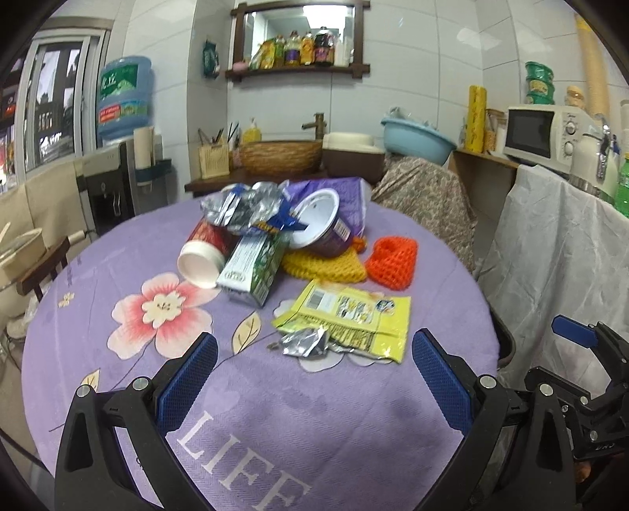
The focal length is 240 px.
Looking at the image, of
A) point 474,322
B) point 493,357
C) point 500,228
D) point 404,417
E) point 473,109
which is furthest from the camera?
point 473,109

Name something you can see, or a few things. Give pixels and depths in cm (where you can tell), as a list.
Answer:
- purple plastic tub [322, 224]
- lilac flowered cloth [354, 432]: 14.6 cm
- flat yellow crinkled snack wrapper [354, 315]: 25.9 cm
- orange foam mesh sleeve [391, 261]
- yellow foam mesh sleeve [326, 267]

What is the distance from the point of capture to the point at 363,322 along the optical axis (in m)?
0.248

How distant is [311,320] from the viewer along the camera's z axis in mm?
247

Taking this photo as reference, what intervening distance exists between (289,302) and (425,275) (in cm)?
19.8

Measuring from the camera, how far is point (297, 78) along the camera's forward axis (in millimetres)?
1004

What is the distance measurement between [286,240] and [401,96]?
121.3 cm

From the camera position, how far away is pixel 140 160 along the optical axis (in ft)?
2.273

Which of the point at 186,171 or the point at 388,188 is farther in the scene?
the point at 186,171

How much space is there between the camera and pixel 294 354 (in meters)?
0.204

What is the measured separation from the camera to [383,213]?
509 millimetres

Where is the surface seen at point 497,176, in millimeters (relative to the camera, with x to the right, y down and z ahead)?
(928, -448, 913)

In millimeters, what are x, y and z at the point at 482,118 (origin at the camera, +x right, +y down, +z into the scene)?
(808, -706, 801)

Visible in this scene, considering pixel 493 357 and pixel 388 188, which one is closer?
pixel 493 357

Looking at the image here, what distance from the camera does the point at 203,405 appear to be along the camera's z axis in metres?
0.156

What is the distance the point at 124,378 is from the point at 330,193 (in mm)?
322

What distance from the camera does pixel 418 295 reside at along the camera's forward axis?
28.9 cm

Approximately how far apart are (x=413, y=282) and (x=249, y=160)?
82.8 cm
